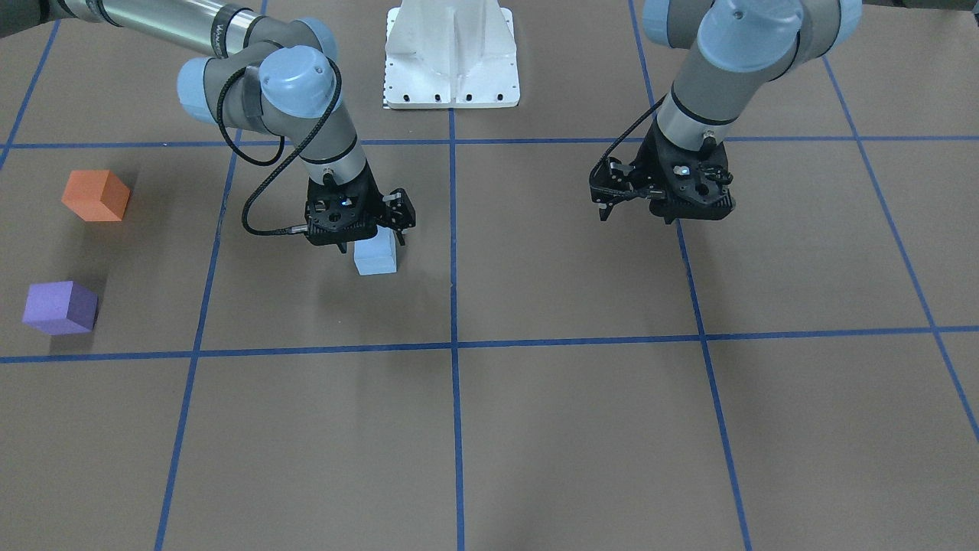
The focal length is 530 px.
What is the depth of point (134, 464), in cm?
74.1
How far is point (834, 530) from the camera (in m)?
0.750
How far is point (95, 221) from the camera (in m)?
0.884
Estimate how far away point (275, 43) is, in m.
0.652
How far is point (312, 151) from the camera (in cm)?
60.8
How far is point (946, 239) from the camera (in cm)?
96.5
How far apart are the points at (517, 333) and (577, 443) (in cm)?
19.0
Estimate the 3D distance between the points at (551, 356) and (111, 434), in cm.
65.1
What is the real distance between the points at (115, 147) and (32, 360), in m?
0.401
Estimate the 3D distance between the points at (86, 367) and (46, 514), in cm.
20.1
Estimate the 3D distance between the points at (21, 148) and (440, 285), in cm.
79.2
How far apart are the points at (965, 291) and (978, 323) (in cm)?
6.1
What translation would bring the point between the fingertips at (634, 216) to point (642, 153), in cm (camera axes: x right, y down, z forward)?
-2.3, -5.9, -11.7
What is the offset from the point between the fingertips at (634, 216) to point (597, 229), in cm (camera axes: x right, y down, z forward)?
-0.8, -0.2, 21.0
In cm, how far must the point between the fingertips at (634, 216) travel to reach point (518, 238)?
24.8
